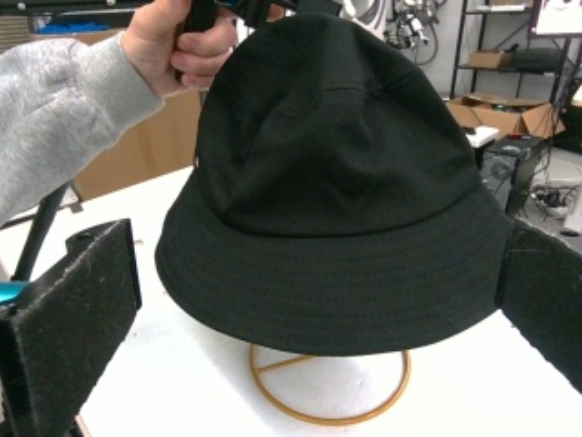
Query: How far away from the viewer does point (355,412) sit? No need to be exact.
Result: 35 cm
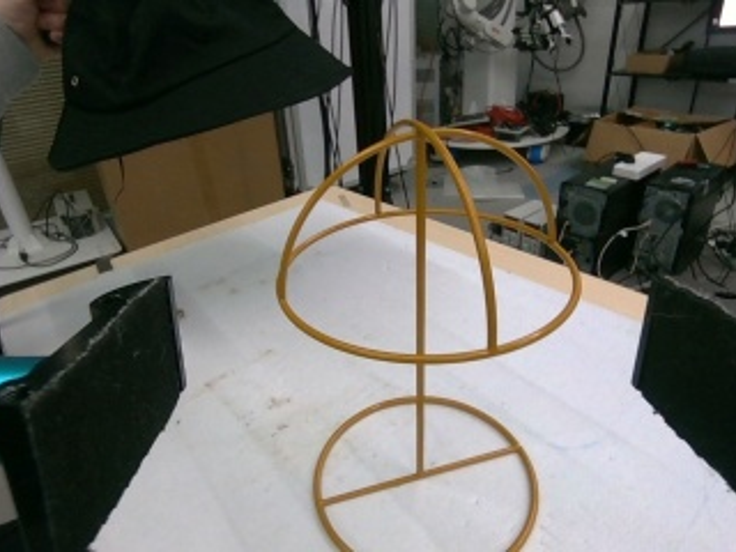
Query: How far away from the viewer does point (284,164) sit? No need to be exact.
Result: 245 cm
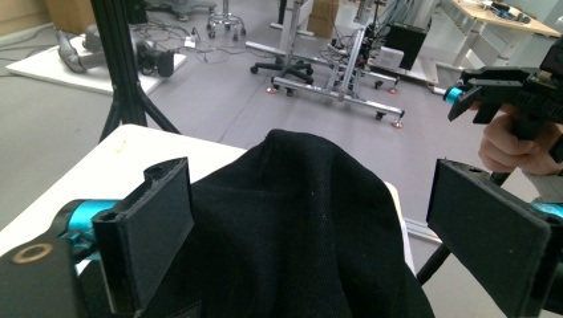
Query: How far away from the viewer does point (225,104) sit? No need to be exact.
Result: 187 cm
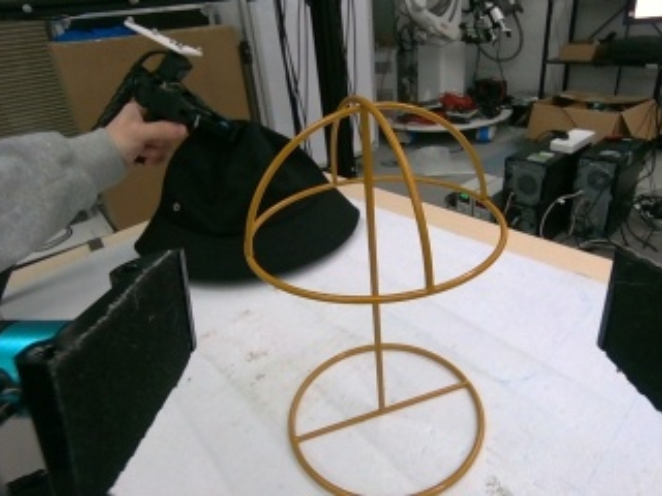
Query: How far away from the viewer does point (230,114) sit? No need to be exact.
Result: 220 cm
